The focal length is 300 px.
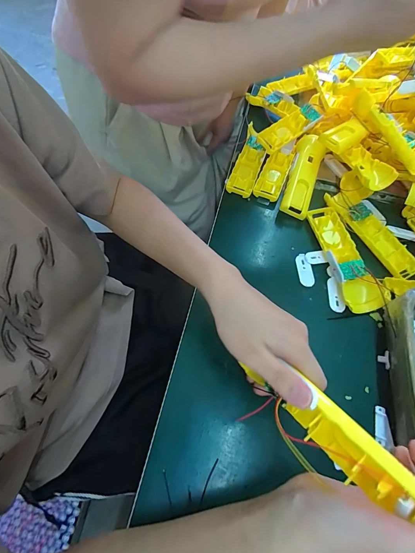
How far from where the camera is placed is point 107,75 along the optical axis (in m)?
0.281

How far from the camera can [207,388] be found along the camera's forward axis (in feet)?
1.184

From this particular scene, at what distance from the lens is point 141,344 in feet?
1.578

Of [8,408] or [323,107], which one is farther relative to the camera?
[323,107]

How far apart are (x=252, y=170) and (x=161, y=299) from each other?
0.263 metres

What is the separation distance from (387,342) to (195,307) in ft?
0.782

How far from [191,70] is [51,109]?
13.4 cm

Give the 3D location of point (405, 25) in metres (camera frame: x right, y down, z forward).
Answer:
(0.164, -0.209, 0.232)

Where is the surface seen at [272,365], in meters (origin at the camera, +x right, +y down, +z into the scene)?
(0.051, 0.069, 0.247)

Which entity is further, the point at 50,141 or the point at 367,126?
the point at 367,126

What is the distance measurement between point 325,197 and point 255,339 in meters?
0.309

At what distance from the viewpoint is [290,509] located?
8.89 inches

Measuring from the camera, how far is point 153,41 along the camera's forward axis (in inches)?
10.17

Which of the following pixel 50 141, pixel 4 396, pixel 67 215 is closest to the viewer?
pixel 4 396

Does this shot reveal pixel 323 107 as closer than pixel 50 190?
No

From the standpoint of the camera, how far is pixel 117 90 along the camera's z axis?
0.961 feet

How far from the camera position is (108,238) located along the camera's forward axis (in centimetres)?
50.4

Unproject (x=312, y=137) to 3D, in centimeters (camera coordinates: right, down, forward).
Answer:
(18.0, -23.9, 49.4)

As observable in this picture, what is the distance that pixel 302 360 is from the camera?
256mm

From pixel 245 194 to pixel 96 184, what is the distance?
0.249 meters

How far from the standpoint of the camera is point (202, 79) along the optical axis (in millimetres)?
280

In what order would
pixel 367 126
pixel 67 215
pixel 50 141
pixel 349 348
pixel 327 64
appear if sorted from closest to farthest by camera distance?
1. pixel 50 141
2. pixel 67 215
3. pixel 349 348
4. pixel 367 126
5. pixel 327 64

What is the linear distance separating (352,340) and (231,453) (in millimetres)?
193
